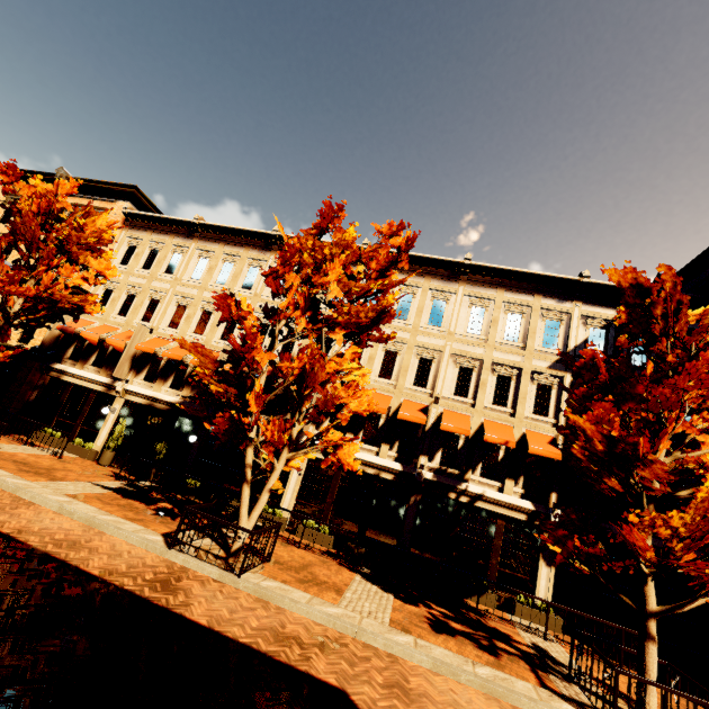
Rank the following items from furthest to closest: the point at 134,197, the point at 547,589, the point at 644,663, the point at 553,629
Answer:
the point at 134,197, the point at 547,589, the point at 553,629, the point at 644,663

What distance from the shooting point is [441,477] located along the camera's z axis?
1436 centimetres

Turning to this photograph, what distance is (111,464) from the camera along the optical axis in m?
17.0

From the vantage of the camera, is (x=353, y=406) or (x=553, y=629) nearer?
(x=353, y=406)

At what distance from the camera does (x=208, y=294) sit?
63.3ft

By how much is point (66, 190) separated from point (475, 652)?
1867 cm

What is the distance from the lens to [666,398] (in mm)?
8127

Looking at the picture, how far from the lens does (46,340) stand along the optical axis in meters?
18.9

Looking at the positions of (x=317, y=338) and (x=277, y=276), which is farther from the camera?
(x=317, y=338)

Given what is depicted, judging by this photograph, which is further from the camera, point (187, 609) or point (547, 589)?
point (547, 589)

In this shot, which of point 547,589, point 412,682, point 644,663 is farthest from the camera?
point 547,589

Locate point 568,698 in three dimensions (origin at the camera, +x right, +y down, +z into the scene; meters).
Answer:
(4.45, 7.12, 7.53)

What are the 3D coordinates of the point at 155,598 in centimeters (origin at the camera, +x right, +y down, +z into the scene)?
(-376, 461, 685)

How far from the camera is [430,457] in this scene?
49.2ft

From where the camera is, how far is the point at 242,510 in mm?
9842

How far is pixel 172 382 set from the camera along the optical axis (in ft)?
59.2

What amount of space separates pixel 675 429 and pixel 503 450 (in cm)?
703

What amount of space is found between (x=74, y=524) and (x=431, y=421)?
12118 mm

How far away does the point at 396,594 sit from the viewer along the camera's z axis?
10.9 meters

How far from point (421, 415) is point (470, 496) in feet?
11.7

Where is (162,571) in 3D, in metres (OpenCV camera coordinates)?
(-4.27, 4.82, 8.04)

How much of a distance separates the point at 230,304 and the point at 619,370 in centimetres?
1156

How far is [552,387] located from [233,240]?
57.9 ft
